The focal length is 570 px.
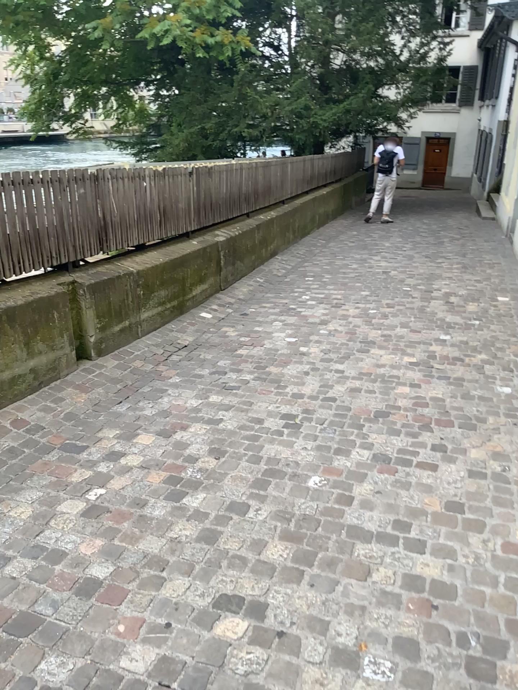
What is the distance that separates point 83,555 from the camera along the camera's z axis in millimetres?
2111

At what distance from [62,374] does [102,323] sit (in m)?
0.50

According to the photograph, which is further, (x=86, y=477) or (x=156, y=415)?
(x=156, y=415)

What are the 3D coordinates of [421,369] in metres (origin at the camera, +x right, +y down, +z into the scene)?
(1.14, 0.22, 3.99)

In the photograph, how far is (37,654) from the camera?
169cm

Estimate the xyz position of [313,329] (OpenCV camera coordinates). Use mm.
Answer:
(471, -74, 4898)

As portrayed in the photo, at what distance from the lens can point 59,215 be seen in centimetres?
353

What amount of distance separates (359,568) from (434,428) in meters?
1.27

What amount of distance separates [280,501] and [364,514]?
0.35 metres

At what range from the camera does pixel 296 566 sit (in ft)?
6.75

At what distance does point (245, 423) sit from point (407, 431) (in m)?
0.88

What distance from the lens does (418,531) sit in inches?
88.3

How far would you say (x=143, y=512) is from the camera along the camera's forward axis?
2.37 m

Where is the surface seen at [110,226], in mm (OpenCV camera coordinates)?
(-1047, -790, 4070)

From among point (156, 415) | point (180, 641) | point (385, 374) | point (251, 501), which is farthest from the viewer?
point (385, 374)

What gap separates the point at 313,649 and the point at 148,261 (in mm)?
3279

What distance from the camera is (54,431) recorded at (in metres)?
3.01

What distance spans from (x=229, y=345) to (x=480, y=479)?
2.29 m

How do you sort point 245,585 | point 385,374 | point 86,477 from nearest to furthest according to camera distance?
point 245,585 < point 86,477 < point 385,374

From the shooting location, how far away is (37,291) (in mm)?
3377

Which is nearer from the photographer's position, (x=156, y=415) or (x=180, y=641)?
(x=180, y=641)

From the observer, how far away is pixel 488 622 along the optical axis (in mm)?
1796
